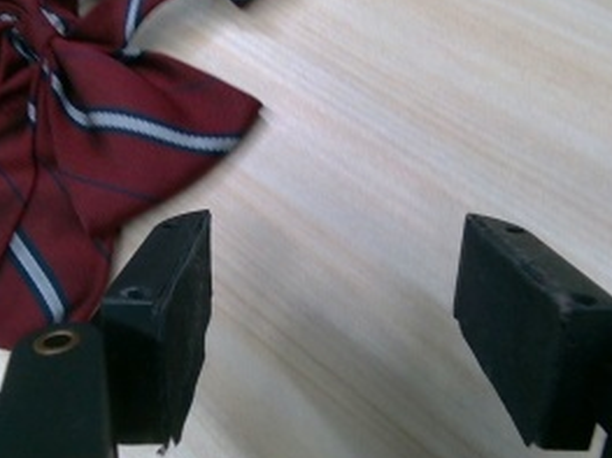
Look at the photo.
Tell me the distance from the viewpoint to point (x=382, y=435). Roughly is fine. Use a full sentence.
Along the camera's viewing axis, point (x=382, y=435) is 115 mm out.
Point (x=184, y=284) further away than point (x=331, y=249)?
no
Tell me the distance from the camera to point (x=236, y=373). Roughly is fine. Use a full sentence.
From the lens, point (x=236, y=373) is about 122 mm away.
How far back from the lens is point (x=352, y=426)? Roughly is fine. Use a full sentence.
The distance from the camera to point (x=352, y=426) is 116 mm.
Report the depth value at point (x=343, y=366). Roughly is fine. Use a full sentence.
The distance between the lens and point (x=343, y=366) is 120 mm.
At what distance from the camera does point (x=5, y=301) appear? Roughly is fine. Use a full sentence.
Judging by eye, point (x=5, y=301) is 127 mm from the camera.
